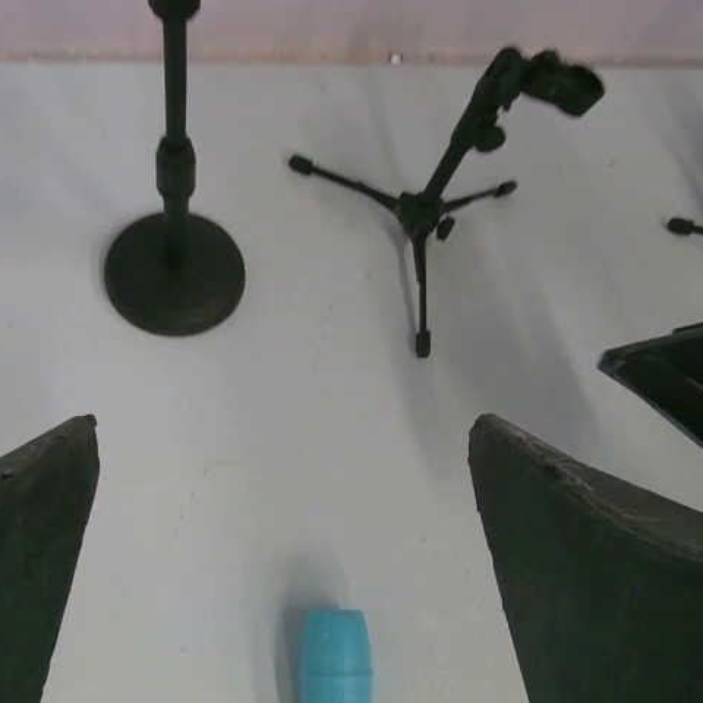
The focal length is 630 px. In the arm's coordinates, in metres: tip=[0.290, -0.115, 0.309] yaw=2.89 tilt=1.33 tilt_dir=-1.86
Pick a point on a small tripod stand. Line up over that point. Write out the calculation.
Small tripod stand: at (558, 84)
Where the gripper would land: (217, 579)
Offset right in the image: about 0.193 m
Offset up in the image: about 0.278 m
Image right, in the arm's axes = (cos(yaw), sin(yaw)) = (cos(2.89), sin(2.89)) = (-0.969, 0.249)
Image up, in the arm's axes = (-sin(yaw), cos(yaw)) = (-0.249, -0.969)
Move = offset right * image right + offset up * image up = 0.193 * (-0.969, 0.249) + 0.278 * (-0.249, -0.969) = (-0.256, -0.221) m
New position = tip + move = (0.290, -0.115) + (-0.256, -0.221) = (0.034, -0.336) m
Distance to move = sqrt((-0.256)^2 + (-0.221)^2) = 0.338 m
Lined up already (within 0.02 m)? 0.338 >= 0.02, so no
